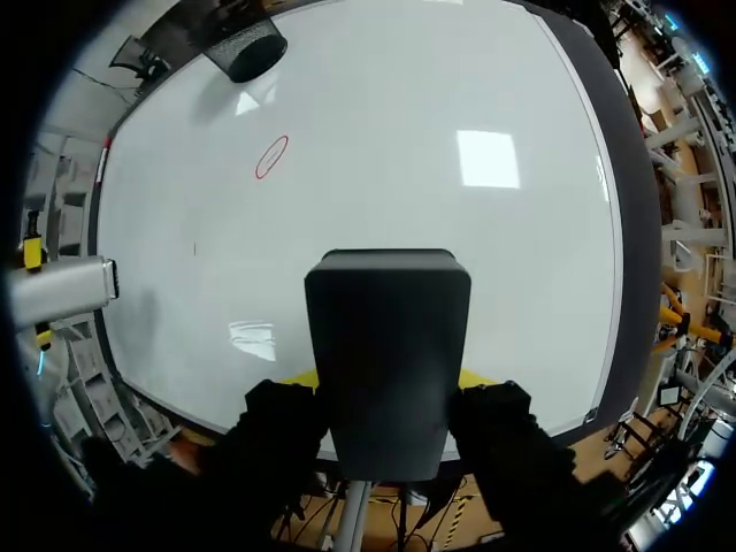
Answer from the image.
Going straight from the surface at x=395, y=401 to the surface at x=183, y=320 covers 275 mm.
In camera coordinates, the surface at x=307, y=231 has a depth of 188 mm.
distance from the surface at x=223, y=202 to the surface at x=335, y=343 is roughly 206 mm
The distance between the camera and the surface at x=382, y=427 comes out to 83 mm.
